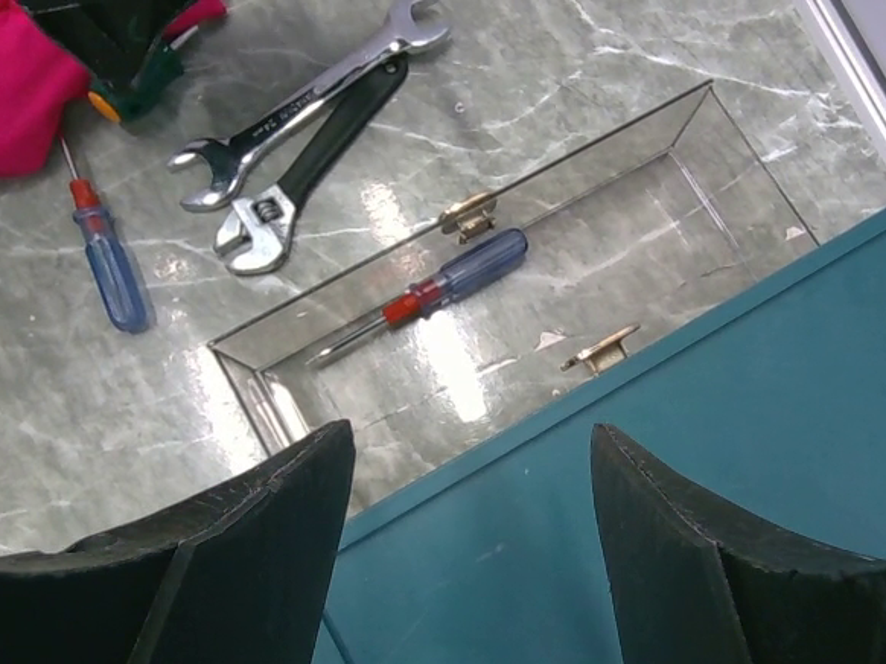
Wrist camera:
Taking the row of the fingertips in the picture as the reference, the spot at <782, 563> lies below it.
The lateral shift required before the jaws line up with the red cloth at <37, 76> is 28.0 cm to the left.
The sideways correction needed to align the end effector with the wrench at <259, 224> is 14.6 cm to the left.
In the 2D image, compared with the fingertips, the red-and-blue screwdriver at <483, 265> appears higher.
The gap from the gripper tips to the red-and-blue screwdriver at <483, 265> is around 25.3 cm.
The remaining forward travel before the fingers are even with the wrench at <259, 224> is 23.4 cm.
